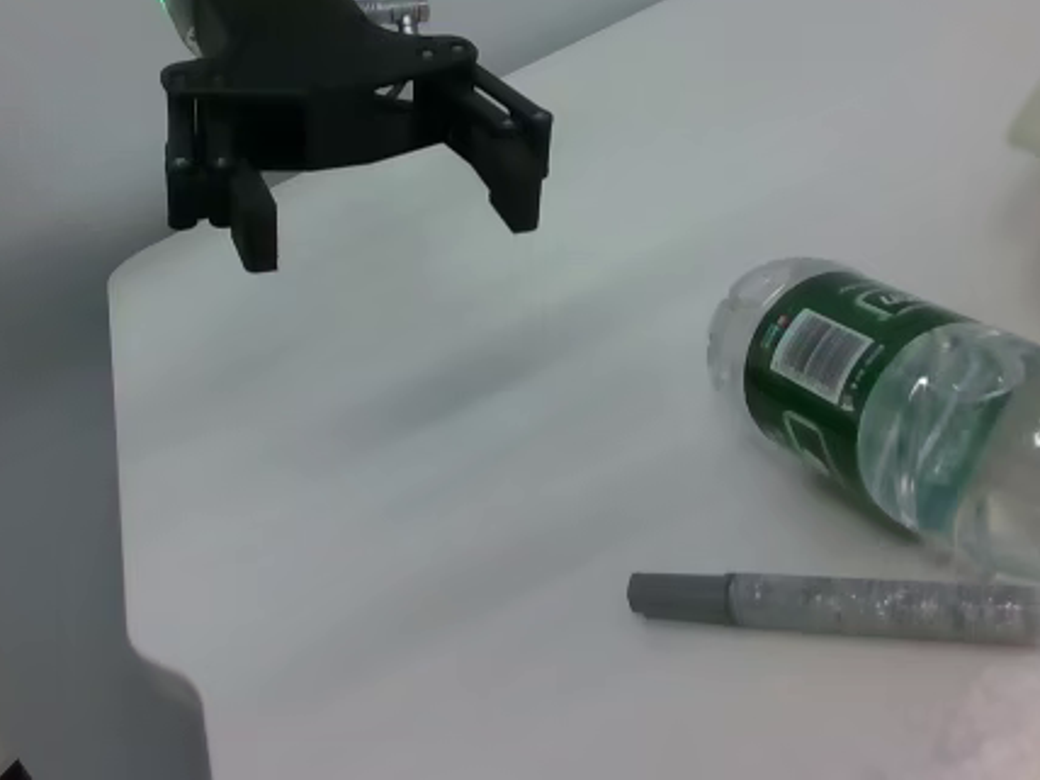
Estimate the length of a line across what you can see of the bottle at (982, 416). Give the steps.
Actual size: about 5.8 cm
Edge pixels: (913, 530), (1027, 344)
Size in pixels = sqrt((1027 - 913)^2 + (530 - 344)^2) = 218 px
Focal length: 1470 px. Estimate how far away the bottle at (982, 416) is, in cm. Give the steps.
Distance = focal length * actual size / size in pixels = 1470 * 5.8 / 218 = 39.1 cm
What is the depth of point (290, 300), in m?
0.738
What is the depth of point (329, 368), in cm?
65.7
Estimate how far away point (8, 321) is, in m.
0.886
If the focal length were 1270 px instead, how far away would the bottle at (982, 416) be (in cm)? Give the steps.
Distance = focal length * actual size / size in pixels = 1270 * 5.8 / 218 = 33.8 cm
